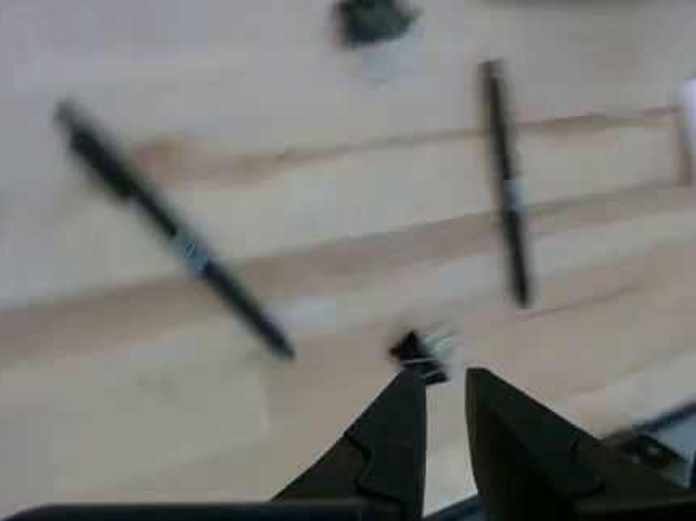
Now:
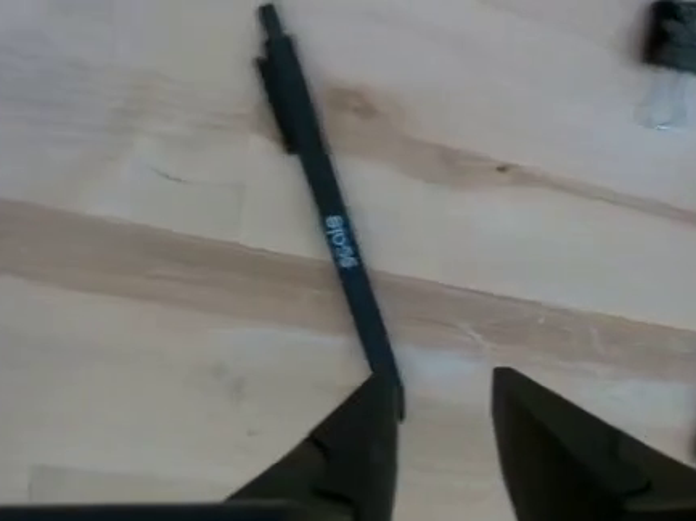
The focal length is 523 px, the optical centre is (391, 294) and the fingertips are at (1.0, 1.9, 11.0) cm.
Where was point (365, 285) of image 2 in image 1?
[222, 274]
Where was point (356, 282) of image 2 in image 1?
[215, 275]
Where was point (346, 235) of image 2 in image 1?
[192, 243]
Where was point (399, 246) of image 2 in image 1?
[237, 236]
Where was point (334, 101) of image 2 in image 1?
[142, 152]
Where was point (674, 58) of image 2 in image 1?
[367, 35]
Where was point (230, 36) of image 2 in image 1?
[40, 137]
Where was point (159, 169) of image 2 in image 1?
[31, 248]
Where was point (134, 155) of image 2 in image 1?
[6, 245]
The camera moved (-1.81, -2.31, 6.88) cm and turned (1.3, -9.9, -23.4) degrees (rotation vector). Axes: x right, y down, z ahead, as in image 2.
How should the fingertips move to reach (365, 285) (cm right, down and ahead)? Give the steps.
Same point in image 1: (222, 274)
Lens distortion: small
Corrected for the turn = (222, 274) rotated by (-1.3, 9.9, 23.4) degrees = (334, 241)
Disparity in y = 241 - 285 = -44 px
Pixels from centre = 241 - 294 = -53 px
Depth = (focal length × move down - pixels from centre × move ahead) / disparity = (523 × (-2.31) - (-53) × 6.88) / (-44) = (-1208.13 - (-364.64)) / (-44) = -843.49 / (-44) = 19.2 cm
Right of the camera = (x - centre x) × depth / focal length = (365 - 391) × 19.2 / 523 = -1.0 cm
Down from the camera = (y - centre y) × depth / focal length = (285 - 294) × 19.2 / 523 = -0.3 cm
Offset = (right, down, depth) - fingertips = (-1.0, -0.3, 19.2) - (1.0, 1.9, 11.0) = (-2.0, -2.2, 8.2) cm
Is that point where the fingertips would close? no
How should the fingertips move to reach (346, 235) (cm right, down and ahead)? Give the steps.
Same point in image 1: (192, 243)
Lens distortion: small
Corrected for the turn = (192, 243) rotated by (-1.3, 9.9, 23.4) degrees = (320, 203)
Disparity in y = 203 - 235 = -32 px
Pixels from centre = 203 - 294 = -91 px
Depth = (focal length × move down - pixels from centre × move ahead) / disparity = (523 × (-2.31) - (-91) × 6.88) / (-32) = (-1208.13 - (-626.08)) / (-32) = -582.05 / (-32) = 18.2 cm
Right of the camera = (x - centre x) × depth / focal length = (346 - 391) × 18.2 / 523 = -1.6 cm
Down from the camera = (y - centre y) × depth / focal length = (235 - 294) × 18.2 / 523 = -2.1 cm
Offset = (right, down, depth) - fingertips = (-1.6, -2.1, 18.2) - (1.0, 1.9, 11.0) = (-2.6, -4.0, 7.2) cm
Is that point where the fingertips would close? no
